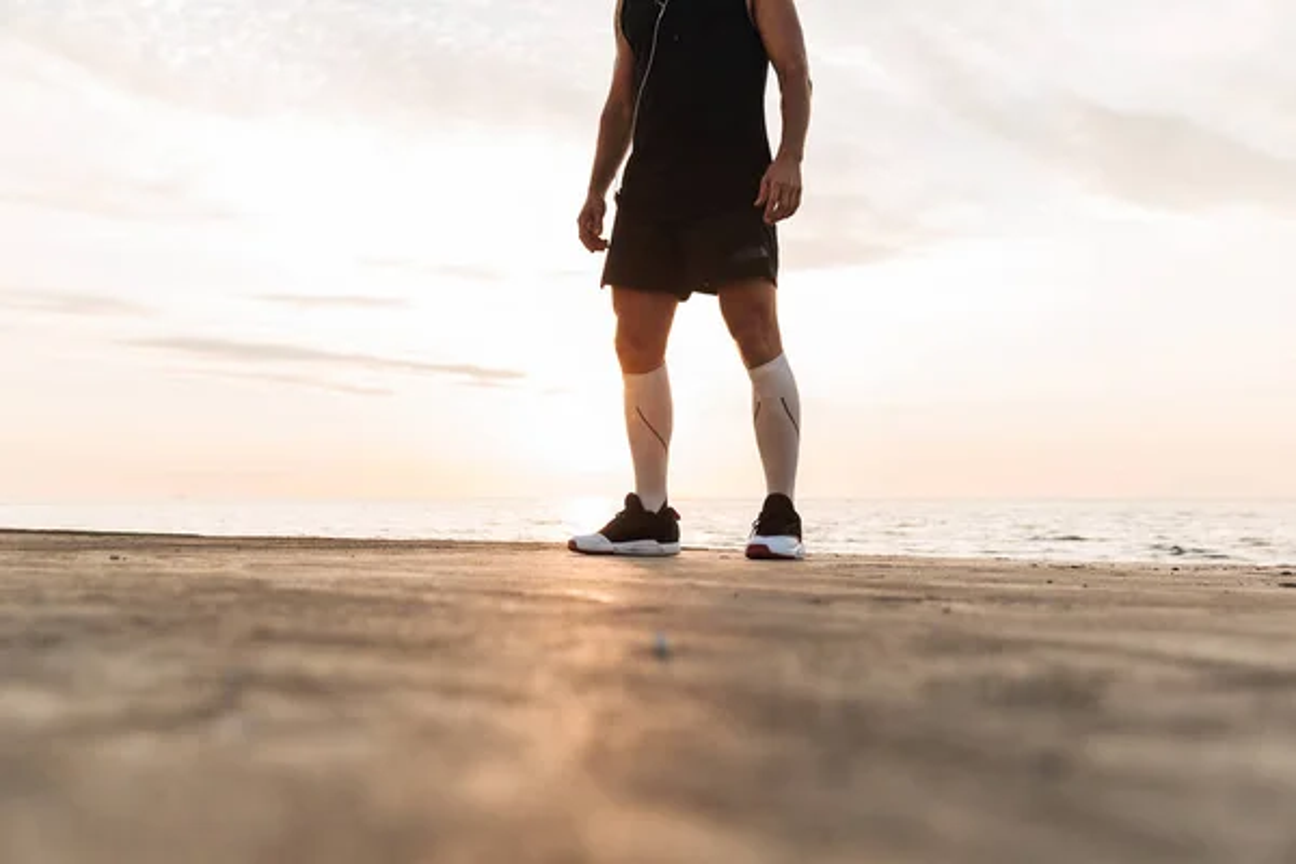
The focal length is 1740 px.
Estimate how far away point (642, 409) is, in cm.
385.4
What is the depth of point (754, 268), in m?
3.585
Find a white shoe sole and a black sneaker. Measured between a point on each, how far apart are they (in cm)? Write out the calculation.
White shoe sole: pixel (623, 547), depth ≈ 362.0 cm
Black sneaker: pixel (633, 532), depth ≈ 368.9 cm
Offset across the image ≈ 3.5 cm
Depth offset = 368.9 − 362.0 = 6.9 cm
Straight-line distance = √(offset across the image² + depth offset²) = √(3.5² + 6.9²) = 7.7 cm
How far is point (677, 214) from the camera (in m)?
3.719
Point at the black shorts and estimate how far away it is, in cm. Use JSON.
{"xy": [690, 251], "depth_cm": 369.8}
